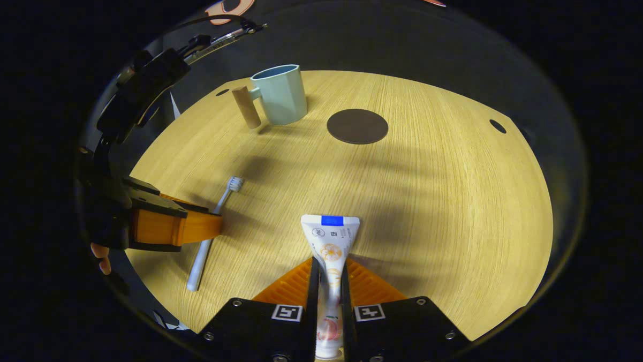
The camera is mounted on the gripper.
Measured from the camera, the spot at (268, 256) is 14.7 cm away.
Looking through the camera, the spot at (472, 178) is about 16.7 cm away.
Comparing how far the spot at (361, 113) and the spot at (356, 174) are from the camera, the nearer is the spot at (356, 174).
